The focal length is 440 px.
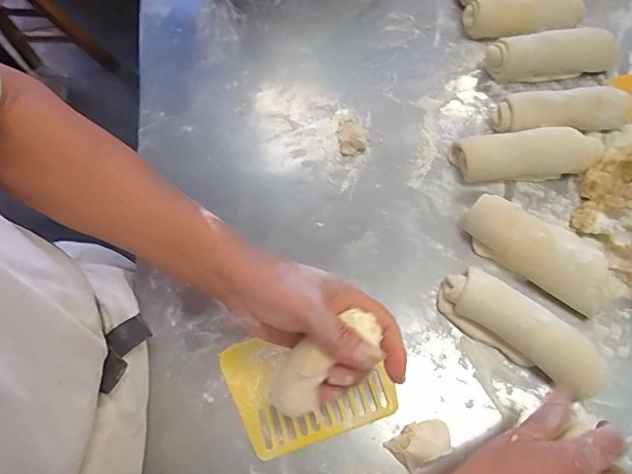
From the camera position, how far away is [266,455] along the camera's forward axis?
0.418 m

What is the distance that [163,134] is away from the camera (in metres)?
0.613

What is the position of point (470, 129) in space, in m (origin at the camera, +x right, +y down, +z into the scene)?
(0.204, -0.141, 0.563)

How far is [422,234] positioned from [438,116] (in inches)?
7.16

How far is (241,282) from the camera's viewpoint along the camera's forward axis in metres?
0.340

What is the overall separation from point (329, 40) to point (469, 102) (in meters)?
0.234

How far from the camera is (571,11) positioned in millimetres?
609

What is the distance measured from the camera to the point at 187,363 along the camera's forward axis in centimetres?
47.4

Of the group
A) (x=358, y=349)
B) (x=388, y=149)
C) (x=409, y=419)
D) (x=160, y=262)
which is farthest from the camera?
(x=388, y=149)

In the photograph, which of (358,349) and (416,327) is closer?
(358,349)

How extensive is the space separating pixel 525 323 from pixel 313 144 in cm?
33.6

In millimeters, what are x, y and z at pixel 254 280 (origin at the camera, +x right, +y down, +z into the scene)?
(-45, 33, 335)

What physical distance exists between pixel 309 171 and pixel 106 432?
1.143 ft

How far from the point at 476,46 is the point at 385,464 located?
21.80 inches

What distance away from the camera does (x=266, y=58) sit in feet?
2.158

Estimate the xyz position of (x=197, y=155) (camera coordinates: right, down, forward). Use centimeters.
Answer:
(-15.0, -10.4, 59.2)

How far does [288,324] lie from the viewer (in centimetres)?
33.2

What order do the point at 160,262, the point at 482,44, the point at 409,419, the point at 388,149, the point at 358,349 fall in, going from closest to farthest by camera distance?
1. the point at 358,349
2. the point at 160,262
3. the point at 409,419
4. the point at 388,149
5. the point at 482,44

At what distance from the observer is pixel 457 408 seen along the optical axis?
418mm

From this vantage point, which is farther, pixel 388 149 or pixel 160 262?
pixel 388 149

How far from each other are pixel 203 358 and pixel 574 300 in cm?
39.5

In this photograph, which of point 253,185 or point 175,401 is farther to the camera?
point 253,185

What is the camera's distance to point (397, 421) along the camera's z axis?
1.378 ft
